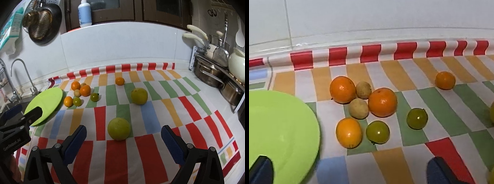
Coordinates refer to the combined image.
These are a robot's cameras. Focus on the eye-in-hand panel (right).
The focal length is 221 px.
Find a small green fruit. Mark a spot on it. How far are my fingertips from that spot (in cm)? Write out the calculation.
Where the fingertips would meet: at (349, 156), depth ~ 13.1 cm
Small green fruit: at (377, 131), depth ~ 26.4 cm
Ahead = object depth - fingertip depth = 26.4 - 13.1 = 13.3 cm
Right of the fingertips ~ 3.4 cm
Down from the fingertips ~ 0.5 cm
Total distance = sqrt(ahead**2 + right**2 + down**2) = sqrt(13.3**2 + 3.4**2 + 0.5**2) = 13.7 cm
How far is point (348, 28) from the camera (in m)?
0.424
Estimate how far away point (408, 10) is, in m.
0.419
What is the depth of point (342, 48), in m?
0.418
